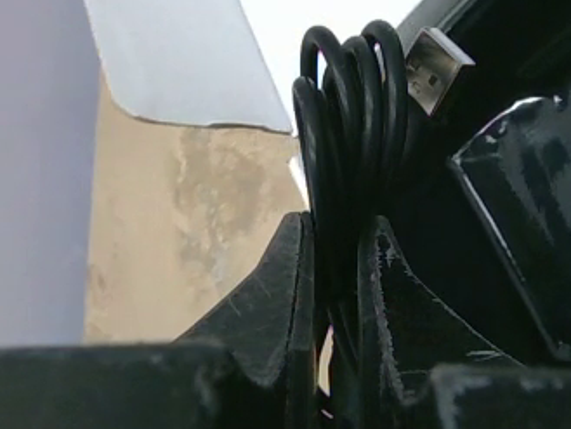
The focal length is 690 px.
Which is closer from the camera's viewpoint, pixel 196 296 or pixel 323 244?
pixel 323 244

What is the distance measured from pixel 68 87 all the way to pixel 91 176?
2.70 inches

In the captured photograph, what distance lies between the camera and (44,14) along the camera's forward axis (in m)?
0.457

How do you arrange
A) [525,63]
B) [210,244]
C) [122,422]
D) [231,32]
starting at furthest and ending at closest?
[210,244] → [231,32] → [525,63] → [122,422]

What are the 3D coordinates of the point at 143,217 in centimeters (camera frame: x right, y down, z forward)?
(-8.7, 0.1, 43.1)

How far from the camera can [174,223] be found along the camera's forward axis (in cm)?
40.2

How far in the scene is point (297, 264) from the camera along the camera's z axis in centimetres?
11.3

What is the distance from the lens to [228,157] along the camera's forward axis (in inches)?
14.06

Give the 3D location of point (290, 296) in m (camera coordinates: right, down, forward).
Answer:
(0.001, 0.011, 0.099)

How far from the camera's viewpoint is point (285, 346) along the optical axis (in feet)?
0.264

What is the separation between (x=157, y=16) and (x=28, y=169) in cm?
29.6

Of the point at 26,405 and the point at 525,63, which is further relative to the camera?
the point at 525,63

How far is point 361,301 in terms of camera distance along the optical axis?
3.82 inches

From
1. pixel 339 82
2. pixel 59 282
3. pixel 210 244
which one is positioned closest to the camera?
pixel 339 82

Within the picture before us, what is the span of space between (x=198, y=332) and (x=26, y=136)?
1.408ft

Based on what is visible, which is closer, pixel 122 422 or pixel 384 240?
pixel 122 422

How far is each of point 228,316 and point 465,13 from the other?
0.122 metres

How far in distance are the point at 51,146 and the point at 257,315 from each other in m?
0.433

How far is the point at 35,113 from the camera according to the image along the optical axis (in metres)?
0.476

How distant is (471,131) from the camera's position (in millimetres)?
223

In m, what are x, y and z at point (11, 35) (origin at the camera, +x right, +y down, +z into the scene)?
(-0.179, -0.117, 0.453)

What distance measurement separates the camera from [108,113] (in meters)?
0.458

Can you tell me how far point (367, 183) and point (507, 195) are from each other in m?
0.111
